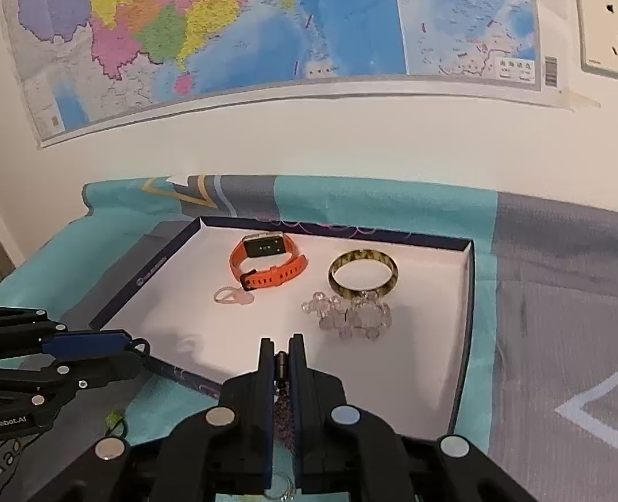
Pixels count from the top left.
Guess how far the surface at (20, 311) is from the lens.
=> It's about 181 millimetres away.
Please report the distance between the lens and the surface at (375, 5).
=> Depth: 273 millimetres.
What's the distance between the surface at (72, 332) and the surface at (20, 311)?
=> Roughly 53 millimetres in a straight line.
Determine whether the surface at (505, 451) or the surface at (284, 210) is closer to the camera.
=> The surface at (505, 451), I think.
